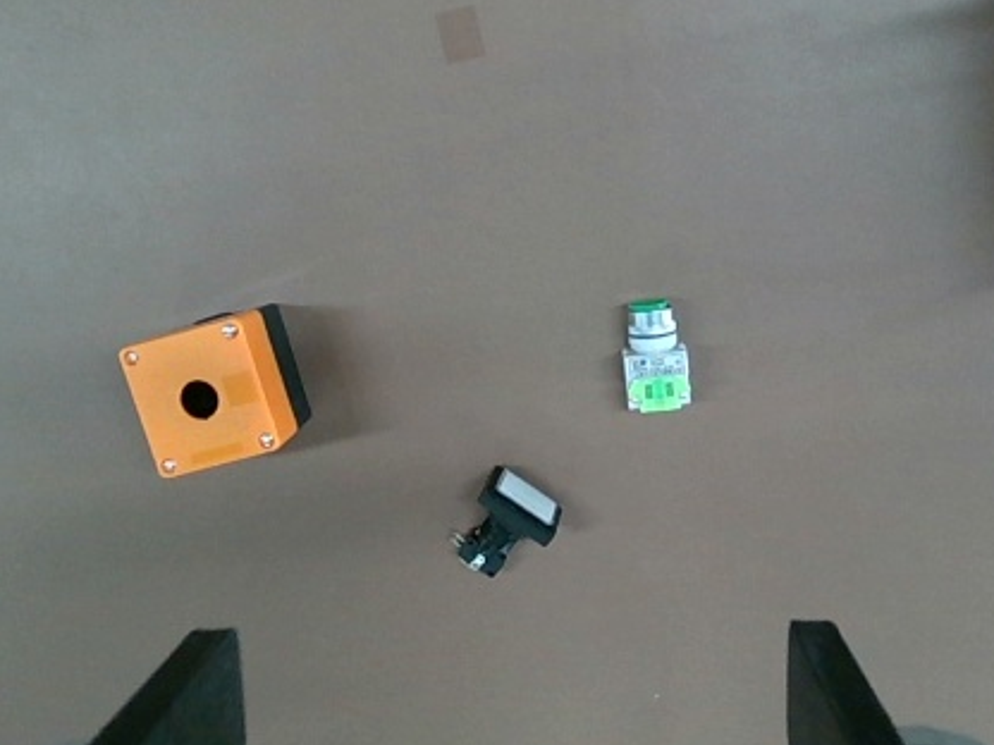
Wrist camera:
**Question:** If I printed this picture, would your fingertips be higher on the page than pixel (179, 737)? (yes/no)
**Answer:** Yes.

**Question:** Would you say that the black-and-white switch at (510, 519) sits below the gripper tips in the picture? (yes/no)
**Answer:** No.

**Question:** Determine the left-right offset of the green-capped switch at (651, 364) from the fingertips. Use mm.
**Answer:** 52 mm to the right.

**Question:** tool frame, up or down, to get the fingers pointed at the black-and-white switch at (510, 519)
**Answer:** Down.

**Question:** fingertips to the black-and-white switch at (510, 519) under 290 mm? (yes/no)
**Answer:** No.

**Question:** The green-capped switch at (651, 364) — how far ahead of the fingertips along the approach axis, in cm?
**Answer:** Approx. 38.0 cm.

